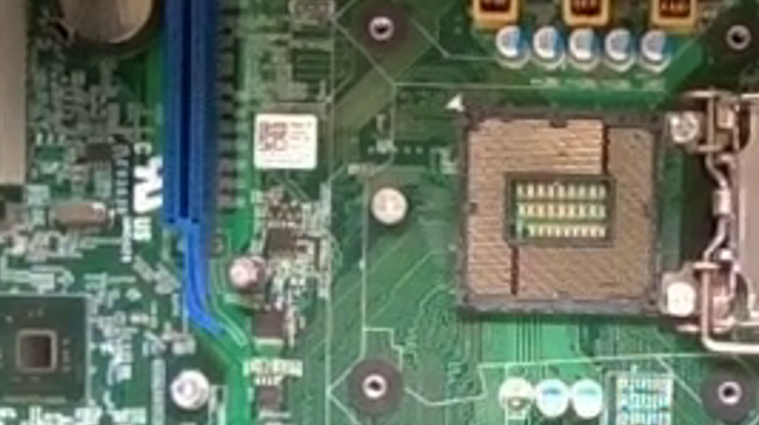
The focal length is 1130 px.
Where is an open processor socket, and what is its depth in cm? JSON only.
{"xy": [560, 203], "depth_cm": 23.9}
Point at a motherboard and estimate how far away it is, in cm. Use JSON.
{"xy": [332, 226], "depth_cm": 24.0}
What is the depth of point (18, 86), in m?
0.233
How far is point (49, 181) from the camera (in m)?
0.239
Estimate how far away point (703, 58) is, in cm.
24.0
